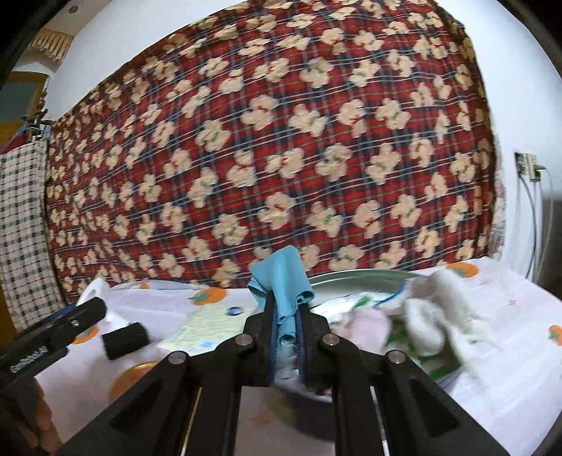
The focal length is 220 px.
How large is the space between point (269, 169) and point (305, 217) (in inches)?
4.61

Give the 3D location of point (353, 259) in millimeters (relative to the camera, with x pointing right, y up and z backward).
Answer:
(151, -38, -451)

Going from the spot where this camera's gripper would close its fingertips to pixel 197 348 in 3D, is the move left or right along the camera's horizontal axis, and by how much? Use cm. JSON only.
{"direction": "left", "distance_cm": 9.6}

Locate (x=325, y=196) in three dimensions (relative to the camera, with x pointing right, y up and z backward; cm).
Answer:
(8.3, 8.9, -41.5)

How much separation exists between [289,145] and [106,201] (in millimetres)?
550

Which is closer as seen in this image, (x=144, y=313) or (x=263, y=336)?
(x=263, y=336)

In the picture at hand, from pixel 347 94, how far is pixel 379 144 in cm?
12.2

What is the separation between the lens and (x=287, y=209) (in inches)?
16.56

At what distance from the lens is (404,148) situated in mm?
363

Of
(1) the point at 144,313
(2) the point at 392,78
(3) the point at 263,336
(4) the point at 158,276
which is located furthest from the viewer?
(4) the point at 158,276

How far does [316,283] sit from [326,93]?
0.373 m

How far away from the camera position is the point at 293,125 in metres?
0.382

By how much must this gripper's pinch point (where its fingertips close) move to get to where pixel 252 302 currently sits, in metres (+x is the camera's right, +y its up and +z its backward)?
(-0.066, -0.088, -0.302)

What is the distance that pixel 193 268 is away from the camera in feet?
1.620

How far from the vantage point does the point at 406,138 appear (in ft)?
1.166

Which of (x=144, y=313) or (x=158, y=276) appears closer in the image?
(x=144, y=313)

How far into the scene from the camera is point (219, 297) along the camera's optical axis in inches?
18.49

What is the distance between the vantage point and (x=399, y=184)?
1.275 feet

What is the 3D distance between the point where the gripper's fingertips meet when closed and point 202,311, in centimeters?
21.1

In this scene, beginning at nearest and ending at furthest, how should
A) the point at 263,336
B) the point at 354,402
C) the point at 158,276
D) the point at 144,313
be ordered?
1. the point at 354,402
2. the point at 263,336
3. the point at 144,313
4. the point at 158,276

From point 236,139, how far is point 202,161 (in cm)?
8.7

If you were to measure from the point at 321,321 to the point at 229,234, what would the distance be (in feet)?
1.270

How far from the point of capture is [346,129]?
36.0 cm

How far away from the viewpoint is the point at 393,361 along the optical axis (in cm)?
6.2

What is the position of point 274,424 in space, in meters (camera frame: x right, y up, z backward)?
(-0.008, -0.174, -0.150)

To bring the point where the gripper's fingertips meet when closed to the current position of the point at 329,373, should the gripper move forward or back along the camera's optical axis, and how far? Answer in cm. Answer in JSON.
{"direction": "back", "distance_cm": 6.4}

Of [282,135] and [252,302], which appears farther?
[252,302]
